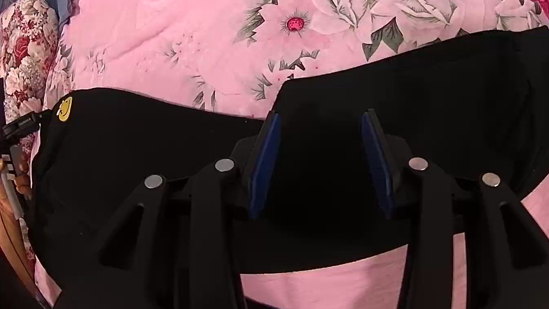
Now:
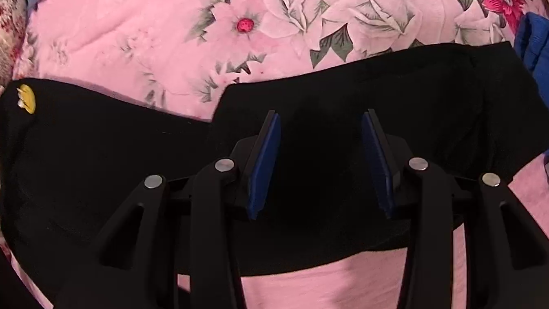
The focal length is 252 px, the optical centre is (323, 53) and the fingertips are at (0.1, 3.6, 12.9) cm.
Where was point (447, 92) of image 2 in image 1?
[495, 76]
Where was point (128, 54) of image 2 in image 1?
[173, 59]
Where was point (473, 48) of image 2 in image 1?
[515, 34]
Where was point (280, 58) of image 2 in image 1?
[334, 52]
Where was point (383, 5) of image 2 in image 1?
out of view
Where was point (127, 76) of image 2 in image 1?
[173, 79]
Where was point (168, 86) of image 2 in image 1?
[219, 86]
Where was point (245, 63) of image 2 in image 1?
[299, 60]
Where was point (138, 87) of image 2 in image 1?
[186, 90]
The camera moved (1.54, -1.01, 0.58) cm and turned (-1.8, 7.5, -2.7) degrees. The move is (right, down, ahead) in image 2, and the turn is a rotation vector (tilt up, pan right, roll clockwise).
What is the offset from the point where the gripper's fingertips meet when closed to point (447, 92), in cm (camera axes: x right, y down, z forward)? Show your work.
Same point in image 1: (495, 76)
Lens distortion: too large to triangulate
Depth ≈ 15.0 cm
Right of the camera ≈ 8.2 cm
Down from the camera ≈ 2.6 cm
From the fingertips = (right, down, depth) - fingertips = (8.2, 2.6, 15.0) - (0.1, 3.6, 12.9) = (8.1, -1.0, 2.1) cm
Between the fingers? no
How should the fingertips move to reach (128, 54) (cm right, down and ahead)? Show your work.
Same point in image 1: (173, 59)
Lens distortion: too large to triangulate
Depth ≈ 20.5 cm
Right of the camera ≈ -20.3 cm
Down from the camera ≈ 0.1 cm
From the fingertips = (right, down, depth) - fingertips = (-20.3, 0.1, 20.5) - (0.1, 3.6, 12.9) = (-20.4, -3.5, 7.6) cm
Between the fingers? no
